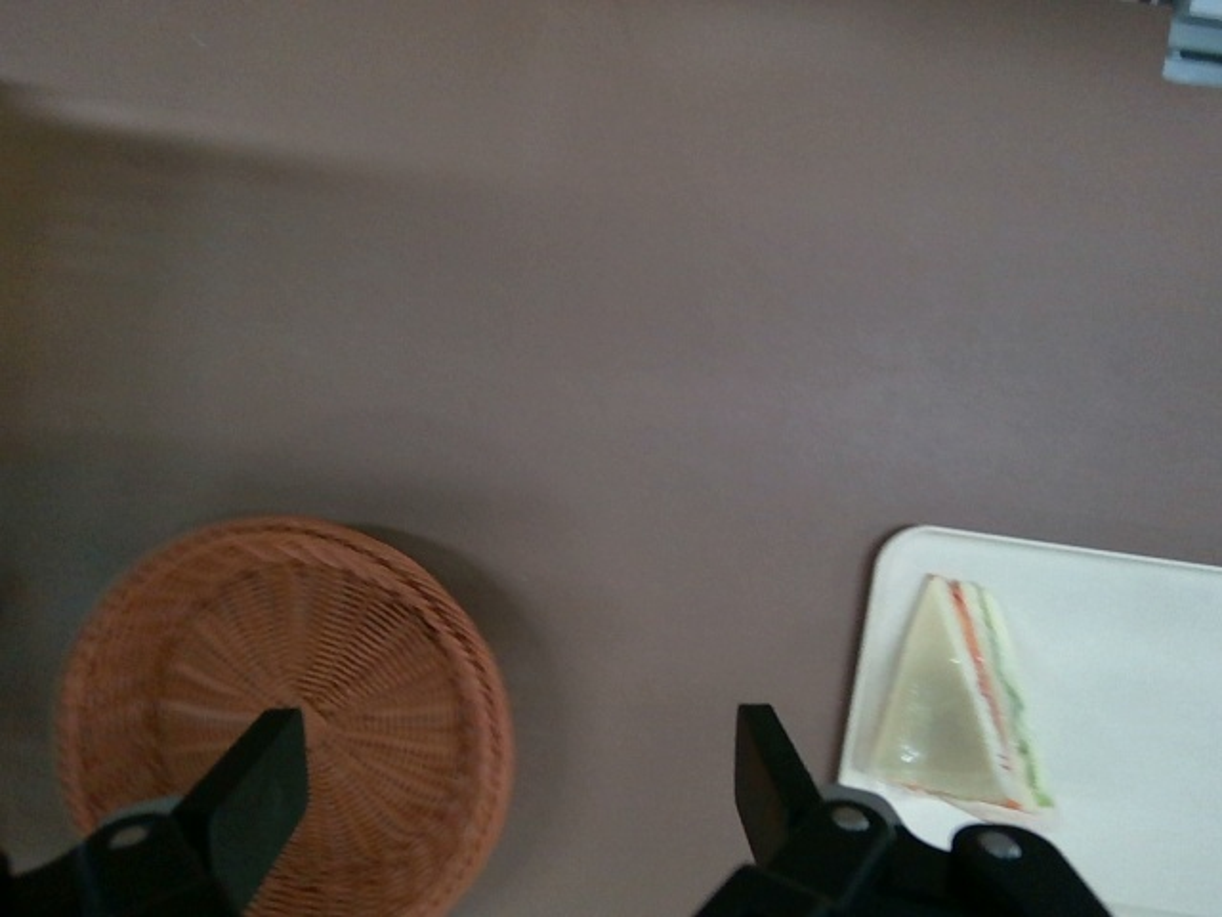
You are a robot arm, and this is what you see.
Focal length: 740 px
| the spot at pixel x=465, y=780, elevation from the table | 0.018 m |
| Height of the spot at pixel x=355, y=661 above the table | 0.015 m |
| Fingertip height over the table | 0.344 m |
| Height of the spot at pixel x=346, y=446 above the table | 0.000 m |
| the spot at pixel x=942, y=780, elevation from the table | 0.016 m |
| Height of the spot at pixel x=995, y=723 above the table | 0.018 m |
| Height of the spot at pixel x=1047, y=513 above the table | 0.000 m |
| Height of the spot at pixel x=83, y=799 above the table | 0.052 m |
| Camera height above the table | 0.505 m |
